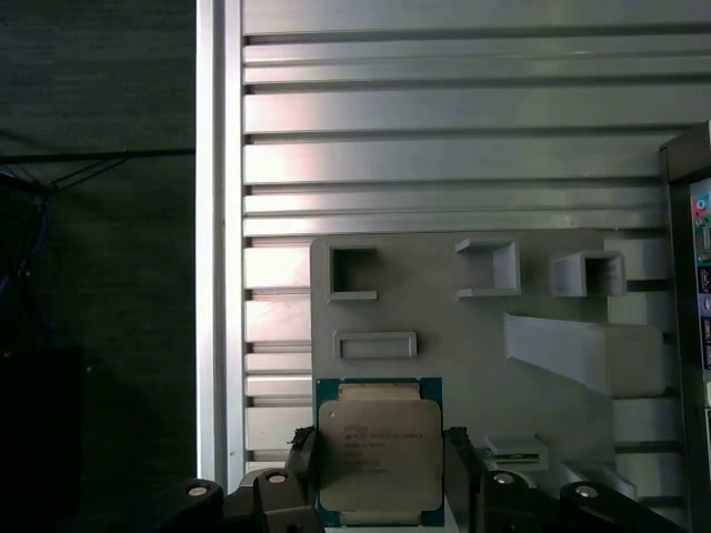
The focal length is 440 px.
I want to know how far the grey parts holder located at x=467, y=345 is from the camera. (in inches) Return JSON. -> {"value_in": 12.6}
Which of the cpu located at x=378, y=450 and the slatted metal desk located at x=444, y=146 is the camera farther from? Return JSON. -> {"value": "slatted metal desk"}
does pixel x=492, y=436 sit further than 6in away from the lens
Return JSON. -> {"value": true}
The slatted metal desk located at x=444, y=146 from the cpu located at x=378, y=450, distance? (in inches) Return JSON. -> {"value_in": 9.9}
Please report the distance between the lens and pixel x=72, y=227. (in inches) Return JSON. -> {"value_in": 46.6}
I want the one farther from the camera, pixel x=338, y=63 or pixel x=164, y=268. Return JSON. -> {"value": "pixel x=164, y=268"}
